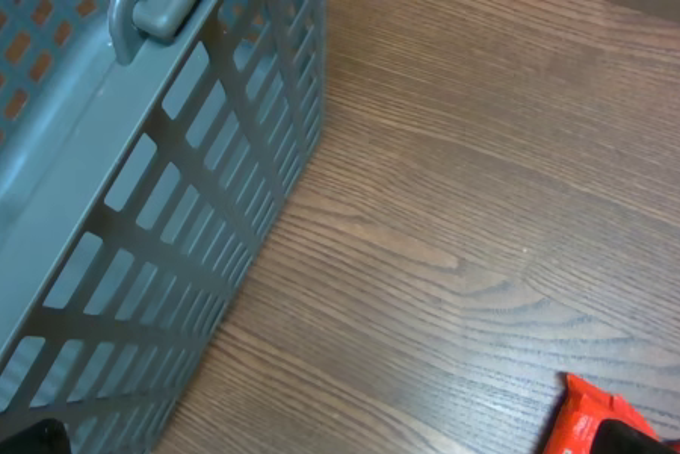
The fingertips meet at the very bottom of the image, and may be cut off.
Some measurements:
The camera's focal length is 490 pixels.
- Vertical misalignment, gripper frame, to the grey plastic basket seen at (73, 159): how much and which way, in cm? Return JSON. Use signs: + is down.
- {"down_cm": -4.2}
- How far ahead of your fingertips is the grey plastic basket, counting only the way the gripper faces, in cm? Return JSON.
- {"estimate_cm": 5.9}
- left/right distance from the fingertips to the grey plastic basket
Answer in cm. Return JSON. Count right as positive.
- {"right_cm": -6.5}
